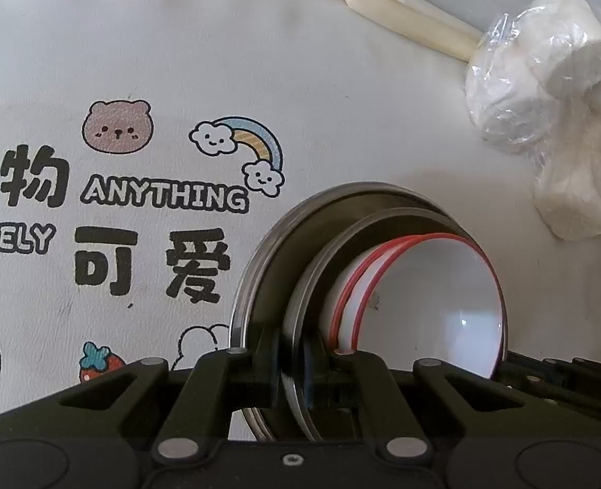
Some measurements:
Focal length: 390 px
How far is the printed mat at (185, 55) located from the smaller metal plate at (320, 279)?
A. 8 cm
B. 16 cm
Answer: B.
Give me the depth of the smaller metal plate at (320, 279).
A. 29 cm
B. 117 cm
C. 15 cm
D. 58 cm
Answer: C.
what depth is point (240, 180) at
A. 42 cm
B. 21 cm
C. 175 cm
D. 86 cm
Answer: B.
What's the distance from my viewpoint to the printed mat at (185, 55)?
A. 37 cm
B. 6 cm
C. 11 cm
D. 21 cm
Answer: D.
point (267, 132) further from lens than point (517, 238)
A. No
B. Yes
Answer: A.
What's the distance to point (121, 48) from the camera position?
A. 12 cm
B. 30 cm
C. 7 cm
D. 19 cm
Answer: D.
